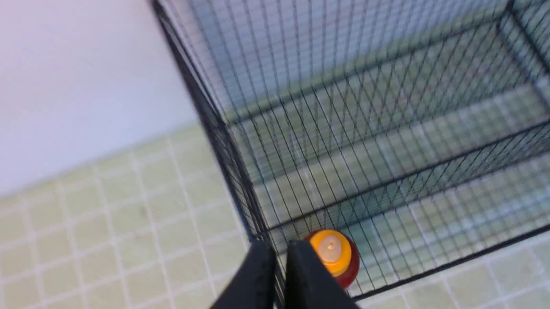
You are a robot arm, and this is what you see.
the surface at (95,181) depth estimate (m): 0.526
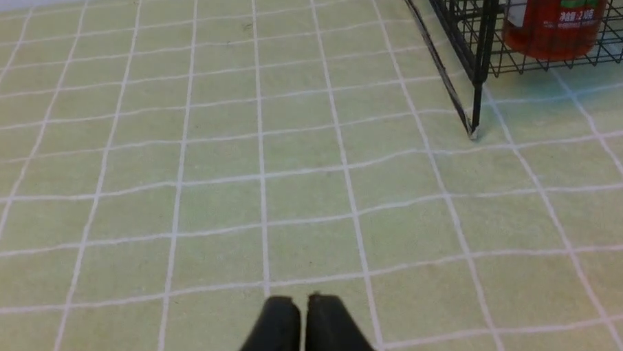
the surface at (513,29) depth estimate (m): 0.350
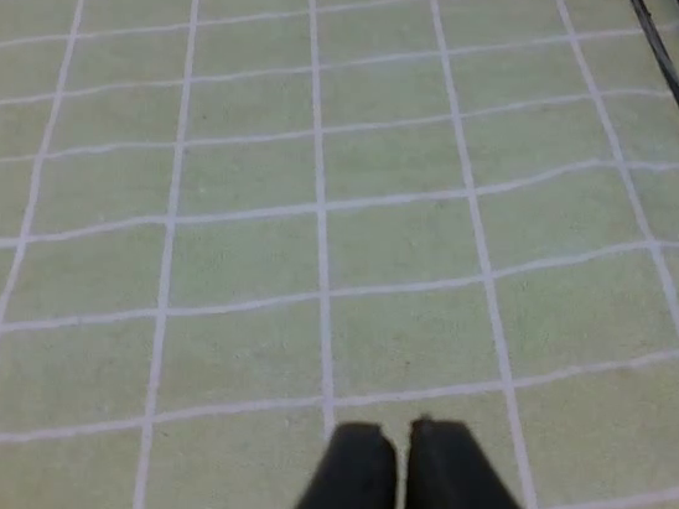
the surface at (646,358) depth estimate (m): 0.296
